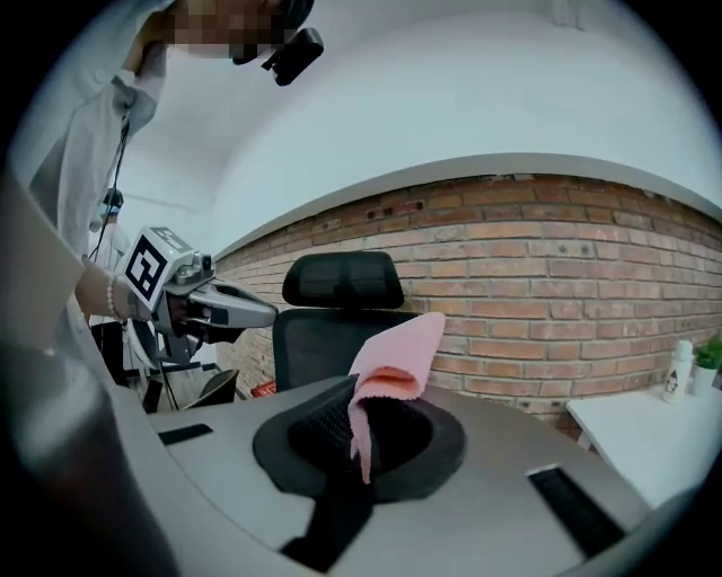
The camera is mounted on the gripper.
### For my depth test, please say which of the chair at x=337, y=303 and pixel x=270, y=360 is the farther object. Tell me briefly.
pixel x=270, y=360

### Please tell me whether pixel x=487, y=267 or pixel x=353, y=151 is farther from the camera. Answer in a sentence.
My answer is pixel x=353, y=151.

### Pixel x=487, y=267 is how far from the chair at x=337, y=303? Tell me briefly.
Estimated: 18.9 inches.

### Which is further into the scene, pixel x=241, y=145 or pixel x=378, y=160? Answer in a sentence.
That's pixel x=241, y=145.

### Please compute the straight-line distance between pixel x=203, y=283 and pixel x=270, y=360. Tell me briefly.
Just about 41.5 inches.

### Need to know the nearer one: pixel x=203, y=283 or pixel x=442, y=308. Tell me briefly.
Looks like pixel x=203, y=283.

